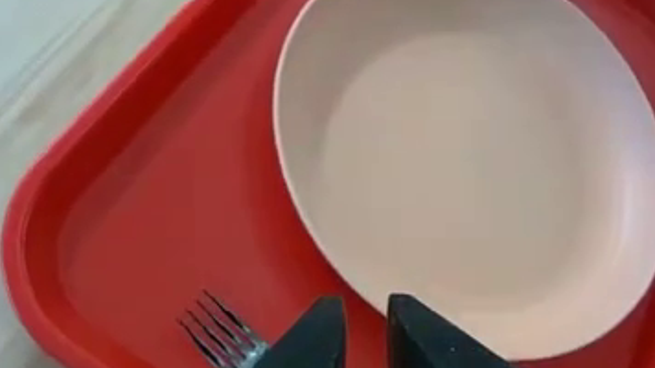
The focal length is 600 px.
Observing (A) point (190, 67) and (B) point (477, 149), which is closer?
(A) point (190, 67)

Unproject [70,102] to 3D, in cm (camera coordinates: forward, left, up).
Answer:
(31.6, 13.6, 4.3)

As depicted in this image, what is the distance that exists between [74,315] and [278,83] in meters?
0.153

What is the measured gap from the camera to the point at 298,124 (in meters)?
0.326

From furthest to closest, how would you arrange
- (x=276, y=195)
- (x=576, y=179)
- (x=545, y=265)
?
1. (x=576, y=179)
2. (x=545, y=265)
3. (x=276, y=195)

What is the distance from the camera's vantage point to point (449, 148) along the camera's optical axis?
37.1cm

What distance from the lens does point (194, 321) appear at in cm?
29.4

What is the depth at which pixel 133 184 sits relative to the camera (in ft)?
1.011

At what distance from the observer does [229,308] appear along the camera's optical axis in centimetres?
30.1

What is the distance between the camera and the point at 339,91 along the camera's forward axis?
0.356 meters

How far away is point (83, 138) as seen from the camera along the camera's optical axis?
0.952 feet

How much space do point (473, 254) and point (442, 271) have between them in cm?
2.5

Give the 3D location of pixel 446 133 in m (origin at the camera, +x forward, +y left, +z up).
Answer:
(0.374, -0.073, 0.031)

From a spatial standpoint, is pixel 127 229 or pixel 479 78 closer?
pixel 127 229

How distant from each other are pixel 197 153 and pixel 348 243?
96mm

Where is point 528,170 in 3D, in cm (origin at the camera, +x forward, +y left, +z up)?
(38.3, -12.8, 0.8)

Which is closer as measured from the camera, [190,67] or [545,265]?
[190,67]

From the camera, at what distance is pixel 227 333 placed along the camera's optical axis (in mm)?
296

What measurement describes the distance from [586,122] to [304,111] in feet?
0.650

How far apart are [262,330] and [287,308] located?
0.018 m

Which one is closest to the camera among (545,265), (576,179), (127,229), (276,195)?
(127,229)

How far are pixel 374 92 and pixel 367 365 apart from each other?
161 mm

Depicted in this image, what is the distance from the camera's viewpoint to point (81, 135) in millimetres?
289
